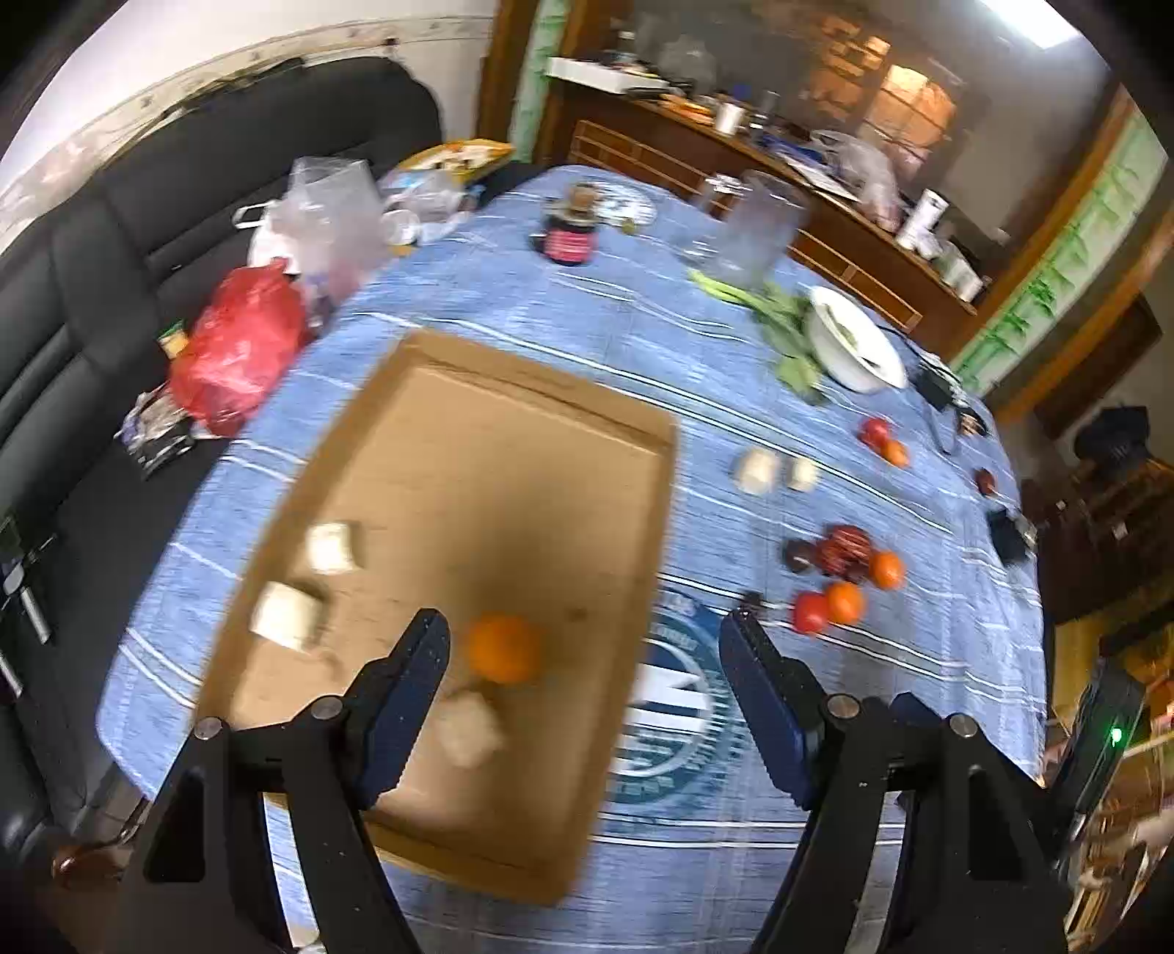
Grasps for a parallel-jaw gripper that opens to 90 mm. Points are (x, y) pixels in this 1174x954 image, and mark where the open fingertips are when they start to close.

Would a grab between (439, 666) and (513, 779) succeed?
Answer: Yes

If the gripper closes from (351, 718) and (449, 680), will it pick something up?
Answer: No

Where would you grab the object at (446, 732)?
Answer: [[423, 741], [512, 713]]

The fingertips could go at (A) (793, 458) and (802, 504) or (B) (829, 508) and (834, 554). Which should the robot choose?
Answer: A

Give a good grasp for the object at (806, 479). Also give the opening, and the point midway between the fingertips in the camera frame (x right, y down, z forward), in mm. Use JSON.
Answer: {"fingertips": [[788, 455], [800, 505]], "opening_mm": 49, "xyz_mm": [173, -12, 347]}

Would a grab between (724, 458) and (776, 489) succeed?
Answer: Yes

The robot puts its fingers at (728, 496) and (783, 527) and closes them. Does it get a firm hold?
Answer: No

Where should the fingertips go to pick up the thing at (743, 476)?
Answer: [[730, 451], [774, 499]]

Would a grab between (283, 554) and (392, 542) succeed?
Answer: No

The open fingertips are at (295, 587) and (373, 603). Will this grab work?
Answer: No

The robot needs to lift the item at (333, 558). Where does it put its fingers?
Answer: [[302, 563], [373, 553]]

